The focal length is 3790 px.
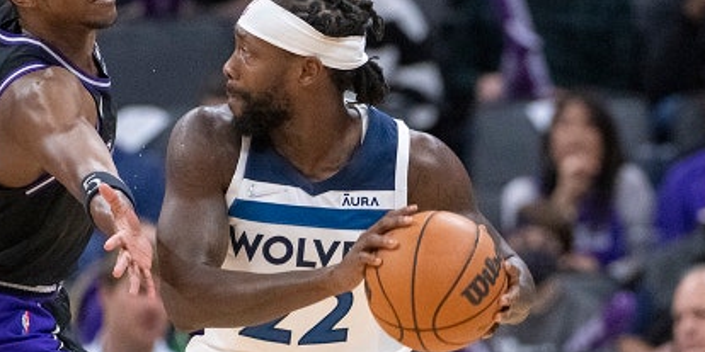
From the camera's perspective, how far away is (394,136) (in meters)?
11.8

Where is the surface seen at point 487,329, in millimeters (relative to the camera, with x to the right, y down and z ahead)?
(389, 440, 10865)

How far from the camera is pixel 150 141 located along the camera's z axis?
22.4m

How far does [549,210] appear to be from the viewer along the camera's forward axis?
20.6 m

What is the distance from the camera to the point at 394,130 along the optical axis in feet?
39.0

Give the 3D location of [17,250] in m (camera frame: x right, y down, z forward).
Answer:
(-0.99, 0.22, 11.18)

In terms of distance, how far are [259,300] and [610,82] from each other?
13373 millimetres

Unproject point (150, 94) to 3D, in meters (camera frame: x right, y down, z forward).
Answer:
(-1.30, -0.53, 24.36)

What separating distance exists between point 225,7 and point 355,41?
13.1 m

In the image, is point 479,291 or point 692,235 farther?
point 692,235

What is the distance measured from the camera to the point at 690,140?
22.5 meters

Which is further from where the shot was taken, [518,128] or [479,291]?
[518,128]

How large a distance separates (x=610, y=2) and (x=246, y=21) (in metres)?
12.0

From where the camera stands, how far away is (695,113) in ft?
73.8

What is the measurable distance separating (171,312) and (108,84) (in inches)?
30.1

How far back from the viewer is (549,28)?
23670 mm

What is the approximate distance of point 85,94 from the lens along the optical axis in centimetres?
1077

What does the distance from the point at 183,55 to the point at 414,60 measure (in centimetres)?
185

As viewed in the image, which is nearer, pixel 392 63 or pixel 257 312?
pixel 257 312

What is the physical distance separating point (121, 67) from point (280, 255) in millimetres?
12804

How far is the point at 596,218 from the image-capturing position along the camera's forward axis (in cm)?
2136
